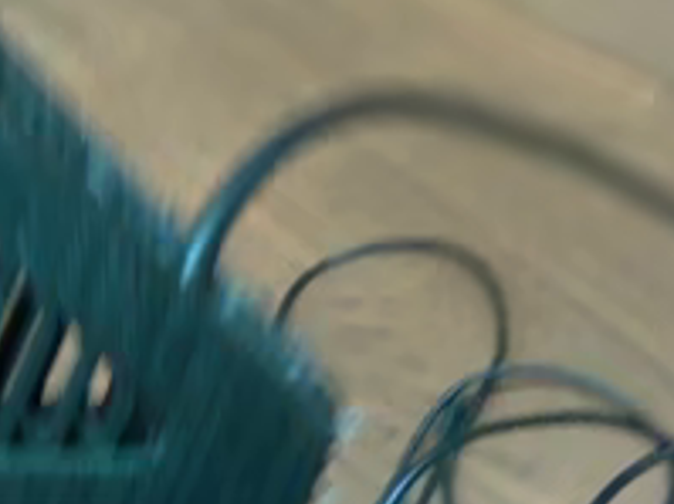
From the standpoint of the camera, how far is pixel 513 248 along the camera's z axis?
65.4 cm

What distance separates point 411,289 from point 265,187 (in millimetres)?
139

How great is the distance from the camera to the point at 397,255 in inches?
26.24

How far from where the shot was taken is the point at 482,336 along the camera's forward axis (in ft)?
2.007

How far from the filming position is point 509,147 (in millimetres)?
717

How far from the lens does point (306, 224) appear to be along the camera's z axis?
2.284ft

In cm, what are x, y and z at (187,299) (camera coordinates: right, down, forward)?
(-1.4, 0.4, 9.9)

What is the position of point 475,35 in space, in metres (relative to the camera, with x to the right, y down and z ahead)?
(0.099, -0.159, 0.812)

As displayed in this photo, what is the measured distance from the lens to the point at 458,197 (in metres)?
0.691

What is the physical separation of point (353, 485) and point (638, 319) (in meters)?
0.176

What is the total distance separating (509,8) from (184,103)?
0.827ft

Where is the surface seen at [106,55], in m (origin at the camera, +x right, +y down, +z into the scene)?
(-0.189, -0.161, 0.879)

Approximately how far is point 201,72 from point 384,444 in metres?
0.380

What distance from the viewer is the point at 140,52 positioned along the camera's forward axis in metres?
0.874

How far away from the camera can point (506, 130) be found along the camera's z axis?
2.398ft

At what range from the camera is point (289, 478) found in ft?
0.336
